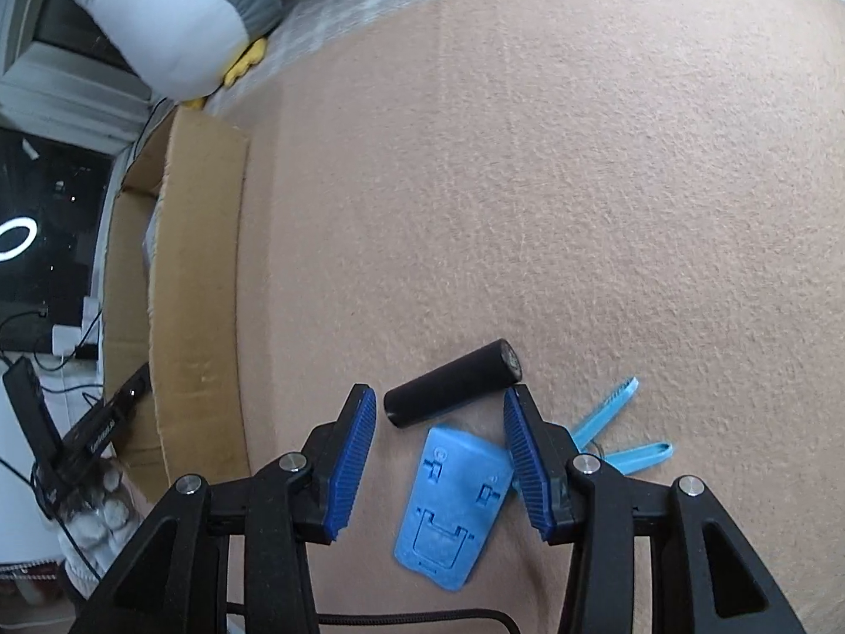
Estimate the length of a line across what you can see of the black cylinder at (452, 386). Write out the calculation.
True size ~ 1.6 cm
Edge pixels: (442, 365), (461, 406)
Apparent size = sqrt((461 - 442)**2 + (406 - 365)**2) = 45 px
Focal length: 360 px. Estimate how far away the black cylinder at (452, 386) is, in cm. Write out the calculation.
Distance from the camera = focal length * true size / apparent size = 360 * 1.6 / 45 = 12.8 cm
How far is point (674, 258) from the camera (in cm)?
10.6
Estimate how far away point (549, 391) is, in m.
0.12
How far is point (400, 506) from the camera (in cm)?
14.7
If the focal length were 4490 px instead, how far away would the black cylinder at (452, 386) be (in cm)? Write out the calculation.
Distance from the camera = focal length * true size / apparent size = 4490 * 1.6 / 45 = 159.6 cm
